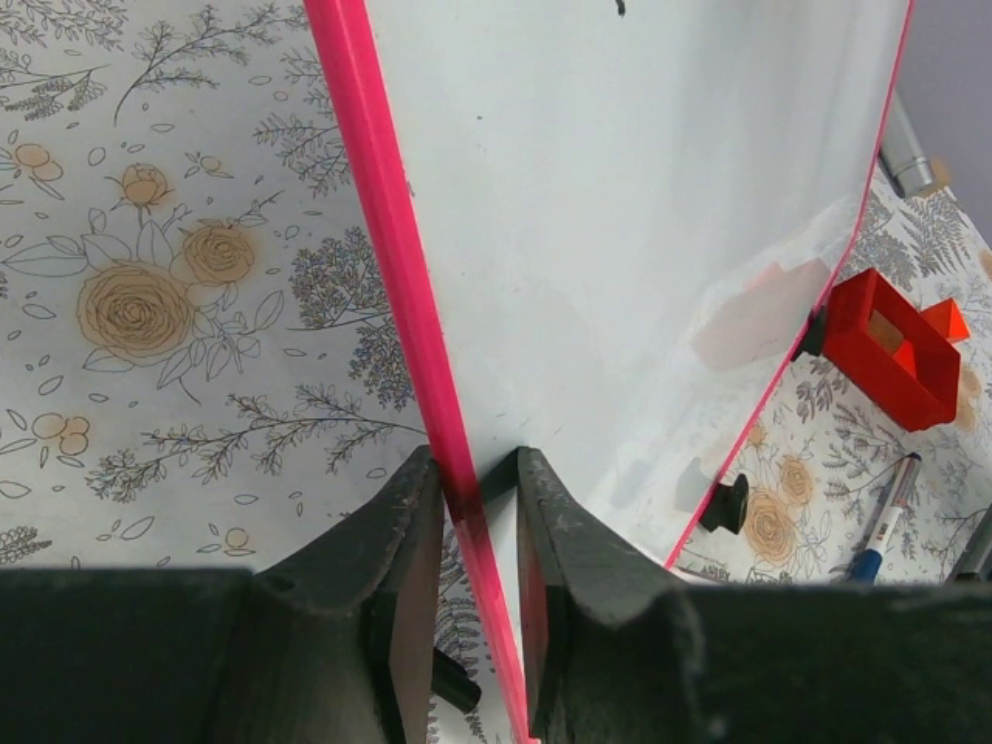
Where does the marker sit laterally compared with the fingertips? [centimetres]
Right by 22.3 centimetres
How far does the arm still need to advance before the fingertips are even with the marker? [centimetres]
Approx. 8.5 centimetres
